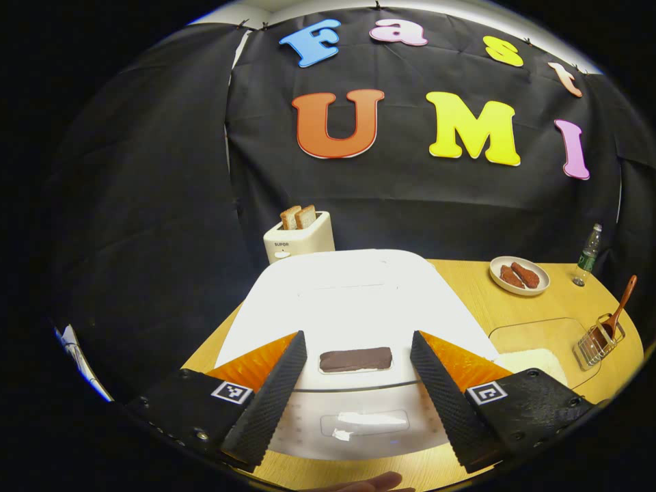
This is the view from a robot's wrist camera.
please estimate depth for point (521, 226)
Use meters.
~0.557 m
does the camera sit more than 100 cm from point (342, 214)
no
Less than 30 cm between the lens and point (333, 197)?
no
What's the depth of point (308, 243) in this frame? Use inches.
~18.4 in
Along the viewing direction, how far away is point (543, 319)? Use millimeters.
~278 mm
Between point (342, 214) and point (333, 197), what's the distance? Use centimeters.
~7.1 cm
